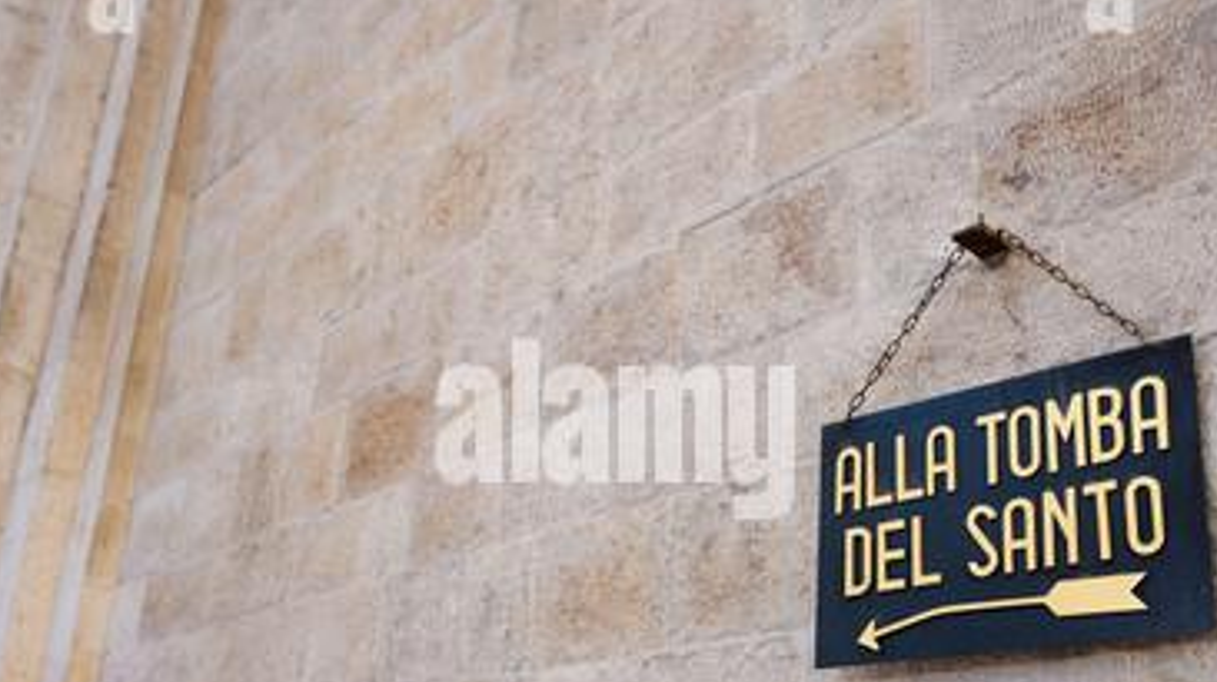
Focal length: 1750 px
> Tell me the distance from the viewpoint to the hanging sign at (1019, 517). [m] Just the number.
1.92
